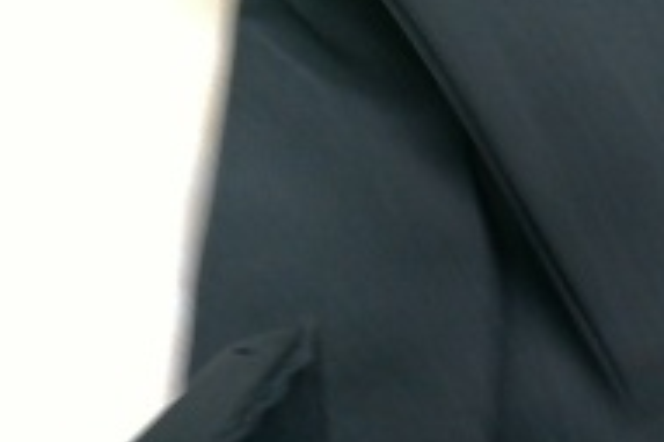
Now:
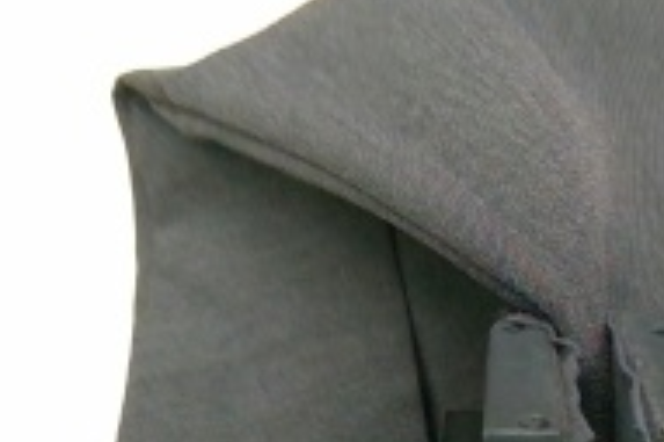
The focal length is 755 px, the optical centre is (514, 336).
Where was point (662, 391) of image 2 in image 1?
moved
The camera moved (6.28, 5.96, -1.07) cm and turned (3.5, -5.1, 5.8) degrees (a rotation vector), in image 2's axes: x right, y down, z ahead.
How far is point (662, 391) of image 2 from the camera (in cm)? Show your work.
In image 1: it moved, so can't triangulate
Depth by eye ≈ 8.8 cm
